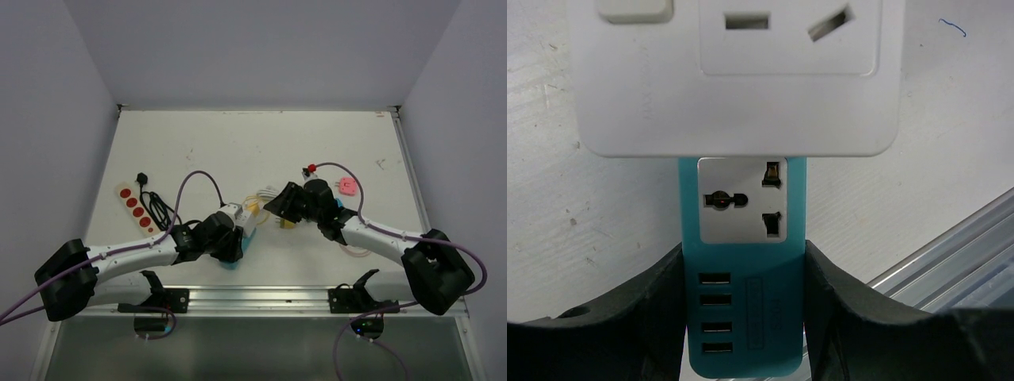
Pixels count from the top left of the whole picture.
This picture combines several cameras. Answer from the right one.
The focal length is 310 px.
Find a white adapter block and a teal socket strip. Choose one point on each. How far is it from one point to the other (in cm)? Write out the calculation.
White adapter block: pixel (732, 72), depth ≈ 7.3 cm
Teal socket strip: pixel (743, 230), depth ≈ 11.6 cm
Difference in the image plane ≈ 4.2 cm
Depth difference = 11.6 − 7.3 = 4.3 cm
Distance = √(difference in the image plane² + depth difference²) = √(4.2² + 4.3²) = 6.0 cm
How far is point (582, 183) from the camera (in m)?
0.142
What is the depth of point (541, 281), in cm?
14.8
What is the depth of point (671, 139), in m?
0.076
